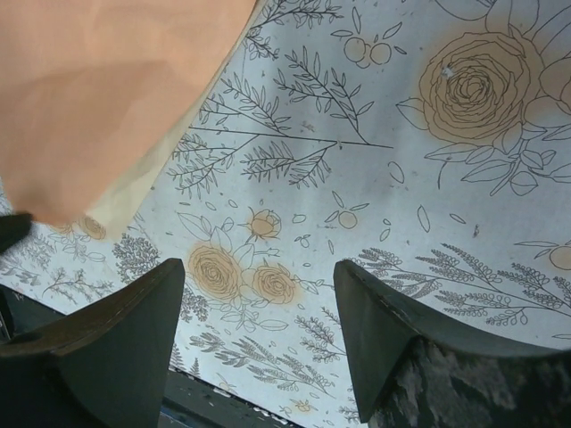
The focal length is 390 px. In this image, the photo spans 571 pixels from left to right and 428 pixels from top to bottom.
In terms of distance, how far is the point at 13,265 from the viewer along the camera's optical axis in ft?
1.143

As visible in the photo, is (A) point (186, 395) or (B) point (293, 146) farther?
(A) point (186, 395)

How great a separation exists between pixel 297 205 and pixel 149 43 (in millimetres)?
112

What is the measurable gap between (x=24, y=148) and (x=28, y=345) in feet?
0.835

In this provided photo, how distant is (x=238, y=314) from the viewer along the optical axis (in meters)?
0.250

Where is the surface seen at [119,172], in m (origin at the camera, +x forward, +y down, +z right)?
(0.238, -0.026, -0.106)

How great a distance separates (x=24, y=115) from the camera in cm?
25.0

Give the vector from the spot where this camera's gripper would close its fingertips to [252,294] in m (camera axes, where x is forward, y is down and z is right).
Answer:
(0.089, 0.030, -0.010)

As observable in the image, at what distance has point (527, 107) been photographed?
5.69 inches

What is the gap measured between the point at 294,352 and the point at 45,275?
241 mm

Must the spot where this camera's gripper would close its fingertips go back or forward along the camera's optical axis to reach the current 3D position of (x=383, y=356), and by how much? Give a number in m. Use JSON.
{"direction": "back", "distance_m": 0.057}

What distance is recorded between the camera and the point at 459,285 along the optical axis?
183 millimetres

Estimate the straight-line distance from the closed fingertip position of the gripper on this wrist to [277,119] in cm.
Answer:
7.4

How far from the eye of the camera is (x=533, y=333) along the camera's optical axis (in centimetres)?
17.8

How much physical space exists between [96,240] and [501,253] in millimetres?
258

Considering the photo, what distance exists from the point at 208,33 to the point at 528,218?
0.160m

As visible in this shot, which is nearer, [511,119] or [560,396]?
[560,396]

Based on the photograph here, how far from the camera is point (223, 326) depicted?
26.1cm

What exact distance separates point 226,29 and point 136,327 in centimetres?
14.0

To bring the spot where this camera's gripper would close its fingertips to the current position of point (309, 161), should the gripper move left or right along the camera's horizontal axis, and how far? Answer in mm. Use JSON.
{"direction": "right", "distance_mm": 22}

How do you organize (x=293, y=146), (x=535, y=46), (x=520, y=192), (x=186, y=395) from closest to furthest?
(x=535, y=46), (x=520, y=192), (x=293, y=146), (x=186, y=395)

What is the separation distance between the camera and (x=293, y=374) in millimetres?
252

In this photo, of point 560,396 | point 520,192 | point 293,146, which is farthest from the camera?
point 293,146

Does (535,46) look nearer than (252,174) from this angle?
Yes

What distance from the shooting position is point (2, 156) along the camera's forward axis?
0.277 metres

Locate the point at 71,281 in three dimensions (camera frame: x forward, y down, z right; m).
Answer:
(0.317, 0.058, -0.183)

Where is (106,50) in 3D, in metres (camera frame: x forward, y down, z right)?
(0.204, -0.089, -0.098)
